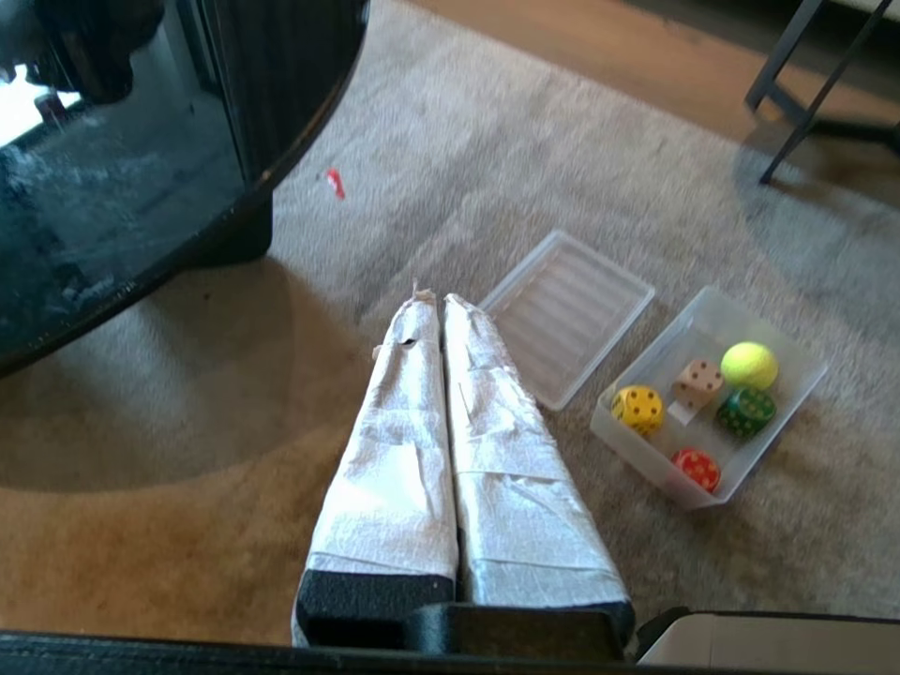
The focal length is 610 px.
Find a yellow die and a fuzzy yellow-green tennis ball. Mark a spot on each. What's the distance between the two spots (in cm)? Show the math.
Yellow die: at (639, 413), depth ≈ 76.7 cm
Fuzzy yellow-green tennis ball: at (748, 362), depth ≈ 80.0 cm
Offset in the image plane ≈ 17.3 cm
Depth offset = 80.0 − 76.7 = 3.3 cm
Distance = √(offset in the image plane² + depth offset²) = √(17.3² + 3.3²) = 17.6 cm
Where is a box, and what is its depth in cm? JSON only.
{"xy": [714, 324], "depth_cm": 86.3}
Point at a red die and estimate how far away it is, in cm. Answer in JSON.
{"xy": [694, 462], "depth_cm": 73.3}
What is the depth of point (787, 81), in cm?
120.4
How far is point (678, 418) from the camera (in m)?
0.816
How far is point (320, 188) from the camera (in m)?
1.034
